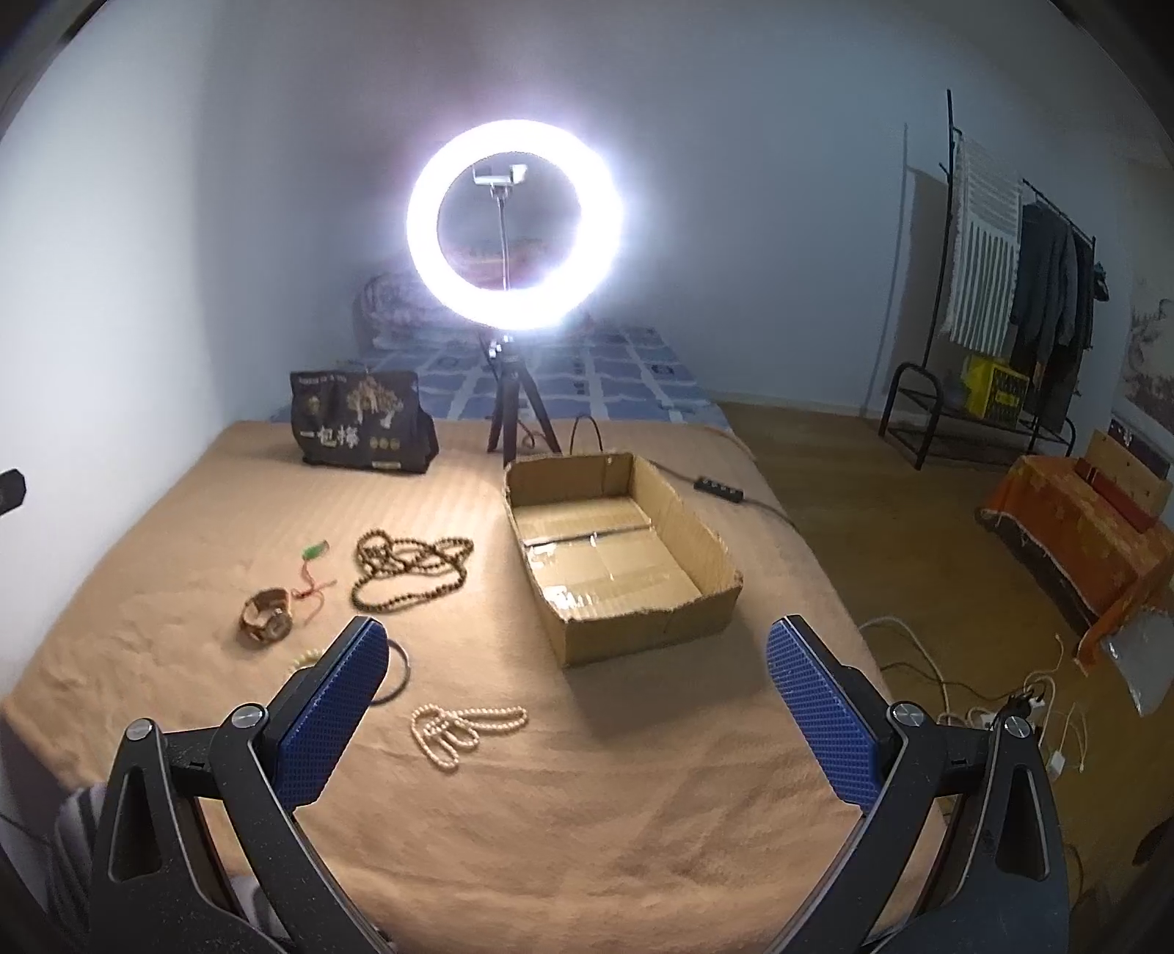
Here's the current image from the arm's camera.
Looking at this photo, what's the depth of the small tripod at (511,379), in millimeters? It's roughly 570 mm from the lens.
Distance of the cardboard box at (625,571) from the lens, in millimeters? The cardboard box at (625,571) sits about 456 mm away.
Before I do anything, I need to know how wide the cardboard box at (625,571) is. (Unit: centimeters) I'd estimate 18.5 cm.
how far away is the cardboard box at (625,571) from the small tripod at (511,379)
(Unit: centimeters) About 28.7 cm, straight-line.
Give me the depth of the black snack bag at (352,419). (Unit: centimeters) Estimated at 60.0 cm.
